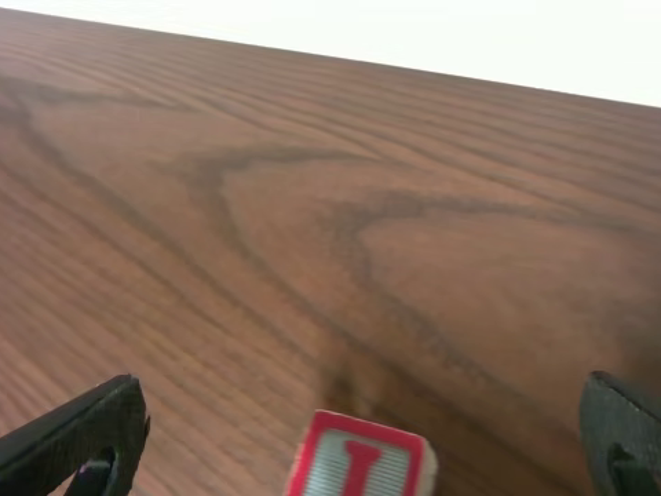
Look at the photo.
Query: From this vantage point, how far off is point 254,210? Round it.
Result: 20 centimeters.
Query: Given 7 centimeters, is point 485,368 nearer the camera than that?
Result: No.
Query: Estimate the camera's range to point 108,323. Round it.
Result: 19 centimeters.
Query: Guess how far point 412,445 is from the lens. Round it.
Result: 10 centimeters.
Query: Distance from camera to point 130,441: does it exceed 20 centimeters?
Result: No.
